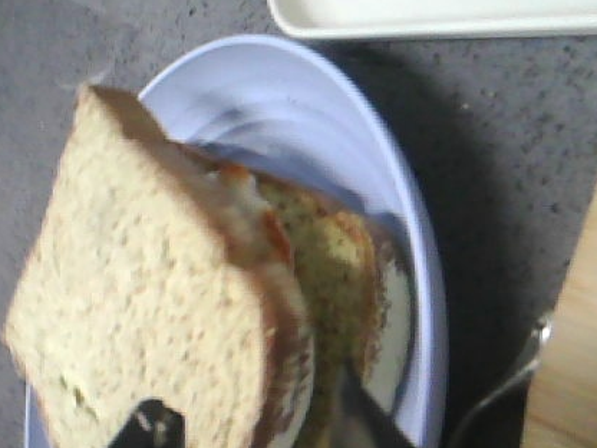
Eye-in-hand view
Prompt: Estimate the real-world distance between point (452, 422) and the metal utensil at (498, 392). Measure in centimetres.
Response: 2.0 centimetres

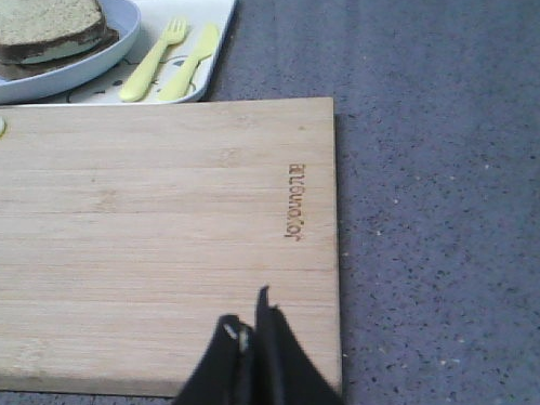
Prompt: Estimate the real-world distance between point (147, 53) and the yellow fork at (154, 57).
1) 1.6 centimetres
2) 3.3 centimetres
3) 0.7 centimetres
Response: 2

